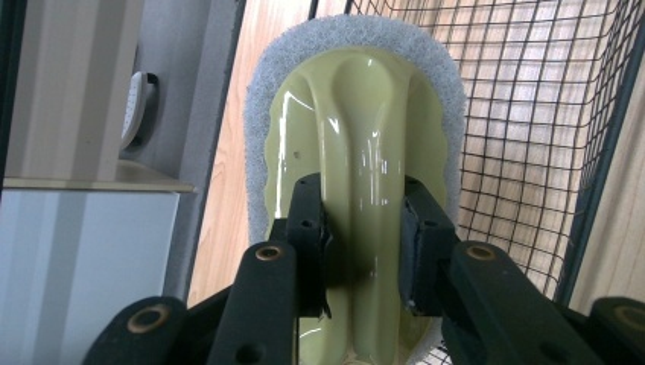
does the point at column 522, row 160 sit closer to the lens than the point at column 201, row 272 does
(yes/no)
Yes
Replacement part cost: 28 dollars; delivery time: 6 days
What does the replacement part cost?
The replacement part costs 28 dollars.
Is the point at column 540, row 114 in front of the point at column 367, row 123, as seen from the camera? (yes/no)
No
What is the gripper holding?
A green-handled scrubber
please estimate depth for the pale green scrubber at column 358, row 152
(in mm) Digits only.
86
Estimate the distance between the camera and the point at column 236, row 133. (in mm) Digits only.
387
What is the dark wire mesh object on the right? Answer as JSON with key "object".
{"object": "wire basket"}
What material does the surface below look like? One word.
Wood
